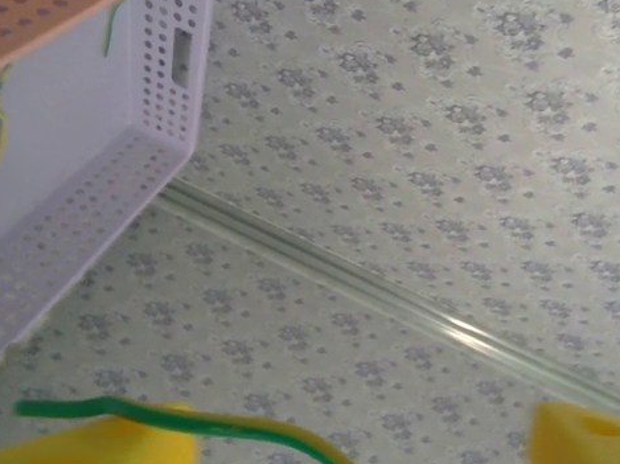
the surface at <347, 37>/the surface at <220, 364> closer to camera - the surface at <347, 37>
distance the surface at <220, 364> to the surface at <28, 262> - 0.336 meters
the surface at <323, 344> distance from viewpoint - 0.804 meters
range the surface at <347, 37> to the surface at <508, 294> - 0.443 meters
